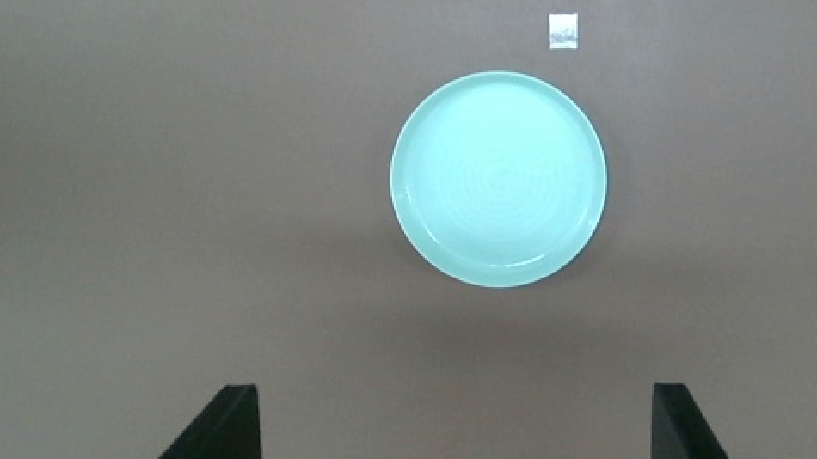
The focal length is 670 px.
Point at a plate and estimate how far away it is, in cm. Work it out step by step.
Position in the image: (499, 174)
Edge pixels: (391, 178), (606, 178)
Apparent size = 606 - 391 = 215 px
Physical size: about 18.4 cm
Depth = focal length * physical size / apparent size = 670 * 18.4 / 215 = 57.3 cm
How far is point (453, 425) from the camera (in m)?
0.60
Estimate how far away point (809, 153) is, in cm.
56.3
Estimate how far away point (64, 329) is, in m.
0.61
